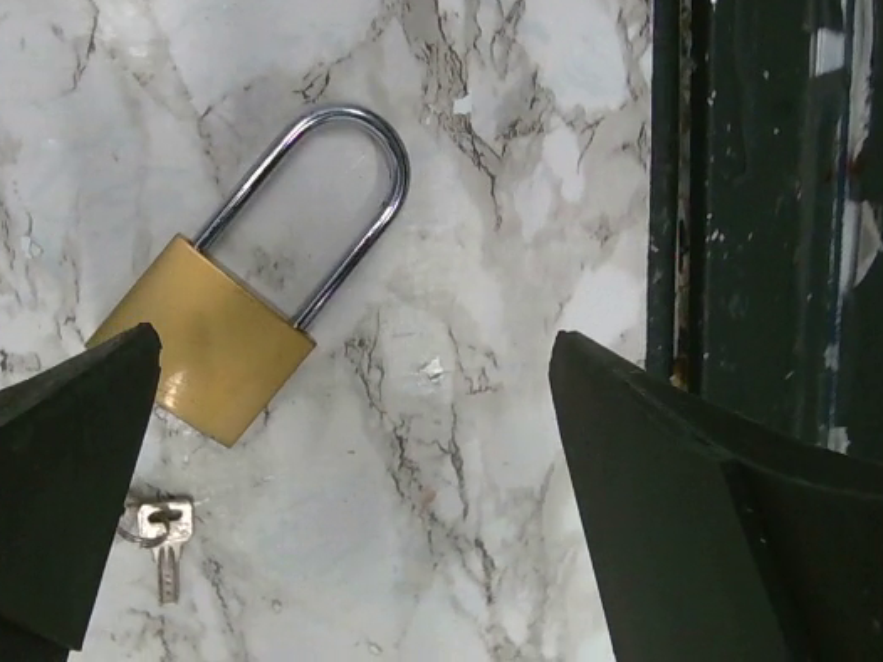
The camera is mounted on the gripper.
the silver key @ (160,520) left/right of gripper: left
the brass padlock L-R distance from jaws: 1.6 inches left
the brass padlock ahead of fingertips along the gripper's axis: 1.2 inches
